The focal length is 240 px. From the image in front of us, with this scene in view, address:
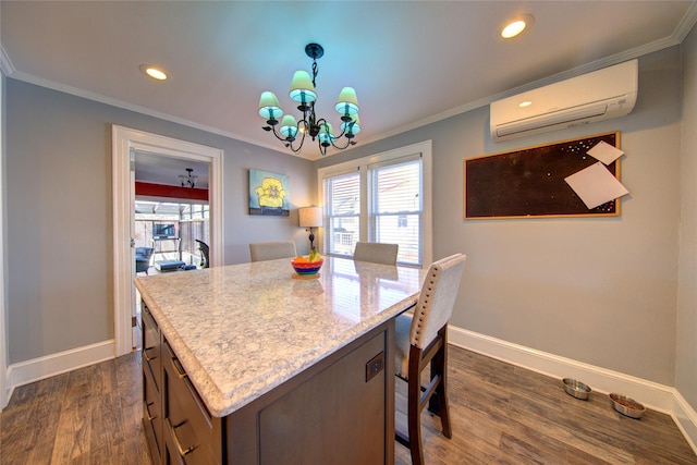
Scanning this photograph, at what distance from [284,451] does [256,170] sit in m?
3.18

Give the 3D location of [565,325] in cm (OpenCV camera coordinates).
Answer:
(172, 73, 187)

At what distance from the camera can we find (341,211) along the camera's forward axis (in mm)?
3672

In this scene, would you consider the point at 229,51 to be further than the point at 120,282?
No

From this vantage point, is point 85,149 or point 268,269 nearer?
point 268,269

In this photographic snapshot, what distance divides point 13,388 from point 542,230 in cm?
431

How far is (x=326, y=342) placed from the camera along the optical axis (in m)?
0.65

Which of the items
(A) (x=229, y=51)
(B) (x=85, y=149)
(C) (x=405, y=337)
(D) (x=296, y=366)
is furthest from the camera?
(B) (x=85, y=149)

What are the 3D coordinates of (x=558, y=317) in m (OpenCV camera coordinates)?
(1.69, 0.68, 1.90)

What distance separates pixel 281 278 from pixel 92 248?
6.69ft

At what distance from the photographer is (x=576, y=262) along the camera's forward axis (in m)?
1.82

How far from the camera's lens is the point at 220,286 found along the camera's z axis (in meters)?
1.25

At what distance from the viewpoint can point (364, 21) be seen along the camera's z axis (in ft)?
4.51

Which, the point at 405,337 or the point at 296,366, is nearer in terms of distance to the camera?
the point at 296,366

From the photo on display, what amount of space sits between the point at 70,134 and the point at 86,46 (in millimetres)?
917

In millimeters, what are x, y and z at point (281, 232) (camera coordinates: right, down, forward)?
(-1025, 0, 3613)

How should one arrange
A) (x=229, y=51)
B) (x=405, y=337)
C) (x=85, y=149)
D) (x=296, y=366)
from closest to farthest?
(x=296, y=366) < (x=405, y=337) < (x=229, y=51) < (x=85, y=149)

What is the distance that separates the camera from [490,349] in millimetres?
2207

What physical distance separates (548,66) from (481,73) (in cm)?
45

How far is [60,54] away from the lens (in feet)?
5.33

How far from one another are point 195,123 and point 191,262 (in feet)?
19.4

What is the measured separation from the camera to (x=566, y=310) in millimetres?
1864

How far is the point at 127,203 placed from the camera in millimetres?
2275
